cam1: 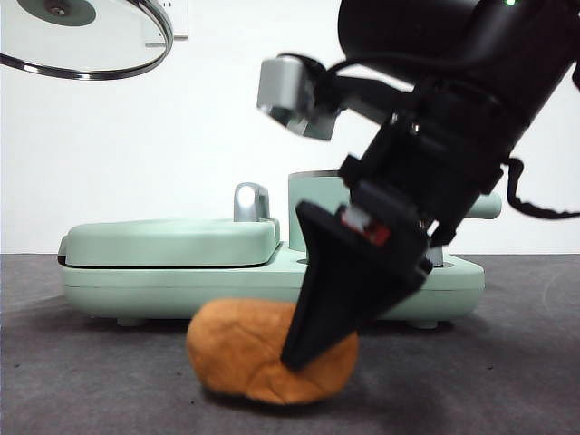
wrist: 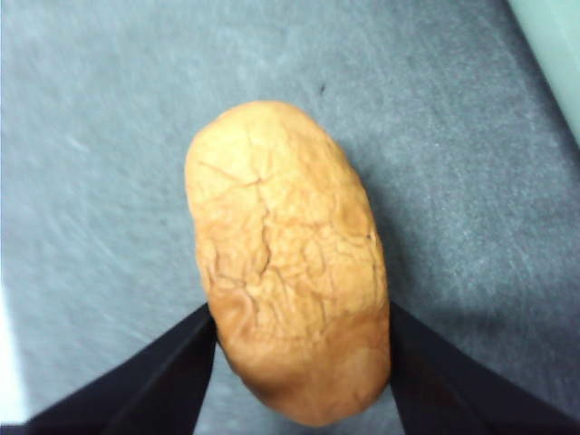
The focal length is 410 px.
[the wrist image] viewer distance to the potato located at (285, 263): 0.103 metres
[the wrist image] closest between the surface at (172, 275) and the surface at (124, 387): the surface at (124, 387)
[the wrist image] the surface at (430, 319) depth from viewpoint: 0.142 metres
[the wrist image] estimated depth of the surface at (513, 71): 0.156 metres
